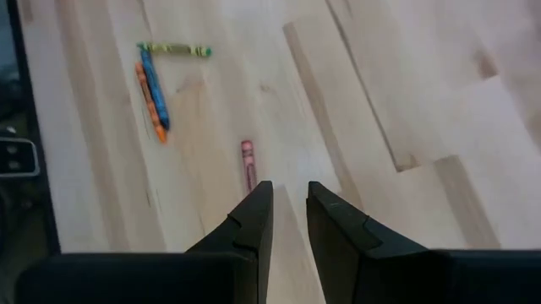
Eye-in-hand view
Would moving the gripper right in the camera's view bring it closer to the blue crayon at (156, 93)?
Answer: no
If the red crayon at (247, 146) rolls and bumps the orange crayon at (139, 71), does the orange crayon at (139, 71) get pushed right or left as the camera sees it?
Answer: left
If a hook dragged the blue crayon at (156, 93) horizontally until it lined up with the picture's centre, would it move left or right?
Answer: right
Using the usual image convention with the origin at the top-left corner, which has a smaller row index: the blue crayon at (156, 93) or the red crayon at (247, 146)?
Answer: the blue crayon
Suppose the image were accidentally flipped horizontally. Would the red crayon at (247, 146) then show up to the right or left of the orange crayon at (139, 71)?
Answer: left
